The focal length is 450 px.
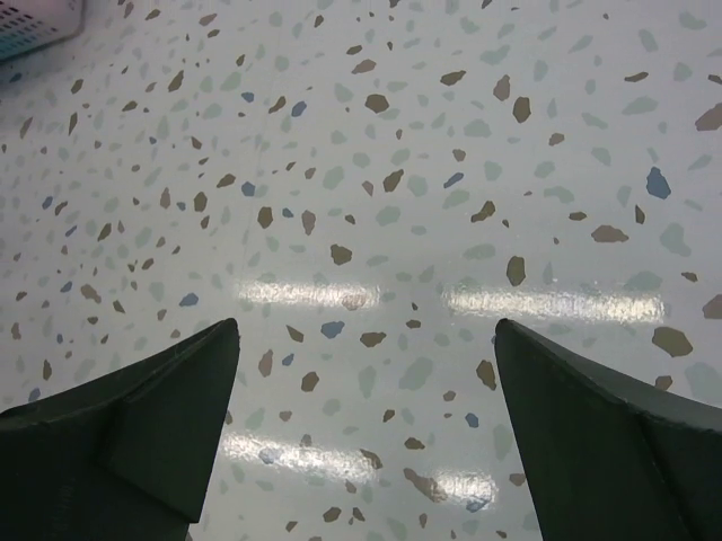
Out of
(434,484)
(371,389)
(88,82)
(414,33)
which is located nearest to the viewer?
(434,484)

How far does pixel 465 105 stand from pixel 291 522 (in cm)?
32.7

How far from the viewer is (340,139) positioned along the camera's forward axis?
360 mm

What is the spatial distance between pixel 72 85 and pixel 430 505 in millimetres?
552

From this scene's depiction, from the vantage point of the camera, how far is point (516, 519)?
0.869ft

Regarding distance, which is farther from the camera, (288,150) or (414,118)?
(288,150)

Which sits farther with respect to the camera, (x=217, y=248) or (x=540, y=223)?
(x=217, y=248)

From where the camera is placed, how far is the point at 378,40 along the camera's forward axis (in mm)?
368

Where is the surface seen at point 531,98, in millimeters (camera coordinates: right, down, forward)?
(116, -129, 316)

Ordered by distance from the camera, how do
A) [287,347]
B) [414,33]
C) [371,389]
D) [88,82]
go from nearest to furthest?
[371,389] → [287,347] → [414,33] → [88,82]

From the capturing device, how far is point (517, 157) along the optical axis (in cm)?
31.1

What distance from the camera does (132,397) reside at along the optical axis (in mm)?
84

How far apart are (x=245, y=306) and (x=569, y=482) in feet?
0.98

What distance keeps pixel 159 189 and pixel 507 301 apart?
32.5cm

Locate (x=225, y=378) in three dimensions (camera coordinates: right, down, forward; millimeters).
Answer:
(-44, 31, 136)

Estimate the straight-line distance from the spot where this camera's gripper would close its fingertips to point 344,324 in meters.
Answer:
0.18

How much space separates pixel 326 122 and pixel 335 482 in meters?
0.28

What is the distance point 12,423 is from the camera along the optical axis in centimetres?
6.5

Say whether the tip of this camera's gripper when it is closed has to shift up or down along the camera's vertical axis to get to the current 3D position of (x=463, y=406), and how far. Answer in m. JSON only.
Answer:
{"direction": "down", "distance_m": 0.066}

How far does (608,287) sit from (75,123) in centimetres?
53.2

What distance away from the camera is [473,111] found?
0.33 metres

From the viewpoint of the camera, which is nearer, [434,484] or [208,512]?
[434,484]

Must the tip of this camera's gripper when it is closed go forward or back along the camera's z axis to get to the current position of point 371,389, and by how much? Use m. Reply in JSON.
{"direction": "forward", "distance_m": 0.160}

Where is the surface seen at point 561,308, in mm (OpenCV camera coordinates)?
(122, 20, 282)

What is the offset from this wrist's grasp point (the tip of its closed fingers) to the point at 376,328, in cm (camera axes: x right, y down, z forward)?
(0.6, 1.9, 16.8)

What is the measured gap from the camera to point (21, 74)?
20.39 inches

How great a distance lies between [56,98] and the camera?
48.8 cm
